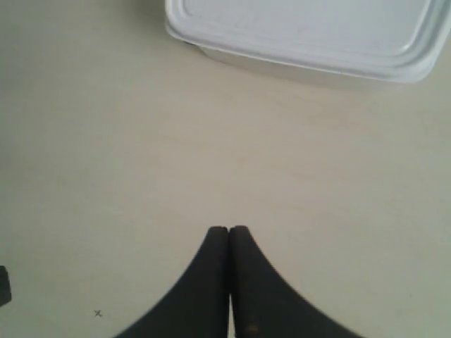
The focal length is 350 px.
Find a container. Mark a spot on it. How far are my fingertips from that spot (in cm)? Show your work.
Where the fingertips would meet: at (229, 252), depth ≈ 12.0 cm
Container: at (303, 32), depth ≈ 23.4 cm
Ahead = object depth - fingertip depth = 23.4 - 12.0 = 11.4 cm
Right of the fingertips ≈ 5.1 cm
Down from the fingertips ≈ -11.6 cm
Distance = sqrt(ahead^2 + right^2 + down^2) = sqrt(11.4^2 + 5.1^2 + (-11.6)^2) = 17.0 cm
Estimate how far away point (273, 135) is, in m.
0.300
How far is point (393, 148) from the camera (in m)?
0.270
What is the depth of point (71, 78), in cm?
37.2
